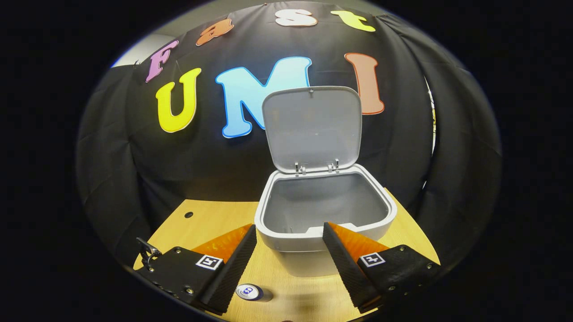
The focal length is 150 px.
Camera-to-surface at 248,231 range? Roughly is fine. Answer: Its depth is about 0.12 m.
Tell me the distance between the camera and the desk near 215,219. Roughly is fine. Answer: It's roughly 0.48 m from the lens.
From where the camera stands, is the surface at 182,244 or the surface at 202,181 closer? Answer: Looks like the surface at 182,244.
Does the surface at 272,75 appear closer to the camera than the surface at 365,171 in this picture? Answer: nope
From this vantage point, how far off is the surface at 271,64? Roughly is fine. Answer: 0.36 m.
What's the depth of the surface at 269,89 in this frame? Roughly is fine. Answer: That's 0.39 m.
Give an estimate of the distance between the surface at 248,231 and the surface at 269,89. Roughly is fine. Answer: Estimated: 0.43 m.
